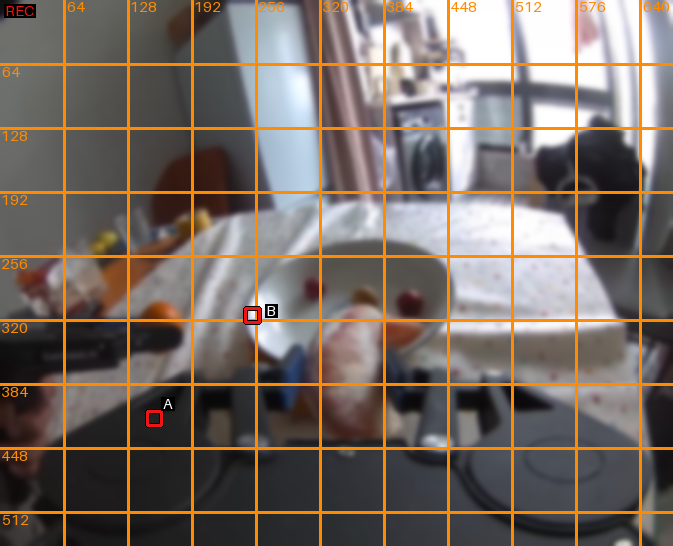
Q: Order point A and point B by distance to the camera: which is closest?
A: point A
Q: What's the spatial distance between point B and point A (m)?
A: 0.249 metres
